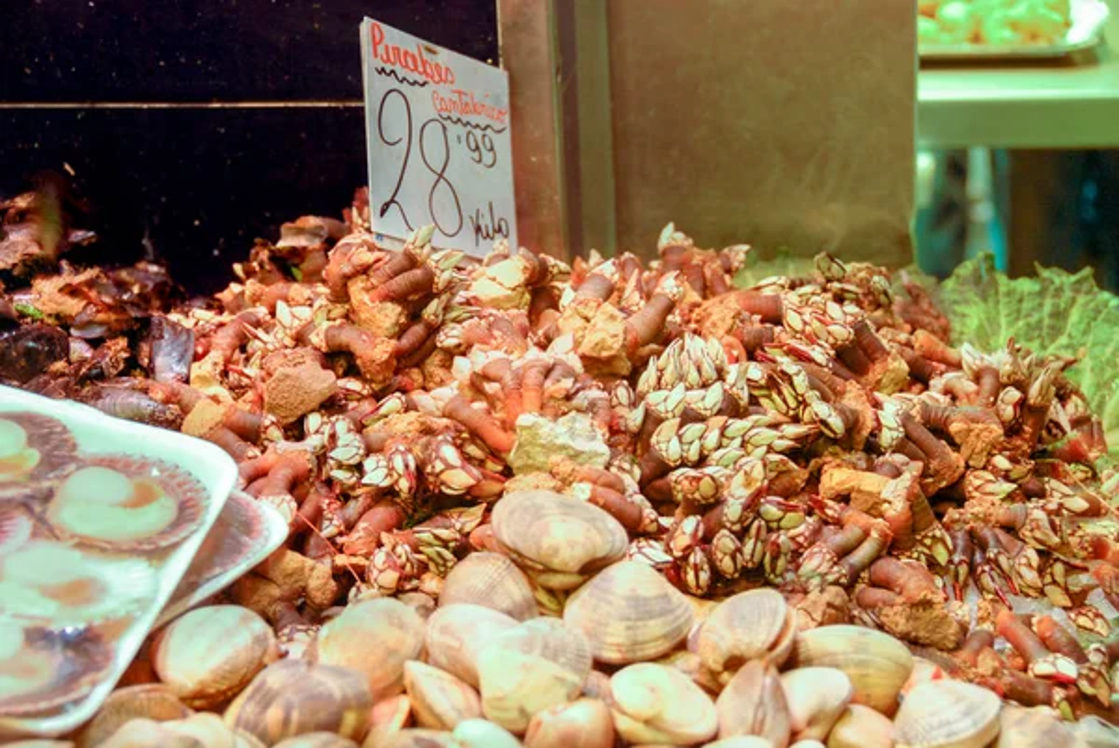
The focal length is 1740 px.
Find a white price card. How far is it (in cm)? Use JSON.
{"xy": [437, 142], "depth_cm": 118.7}
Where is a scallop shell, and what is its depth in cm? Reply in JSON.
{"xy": [118, 512], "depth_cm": 82.5}
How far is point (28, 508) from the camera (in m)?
0.822
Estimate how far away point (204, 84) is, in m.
1.258
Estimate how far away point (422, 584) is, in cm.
89.4
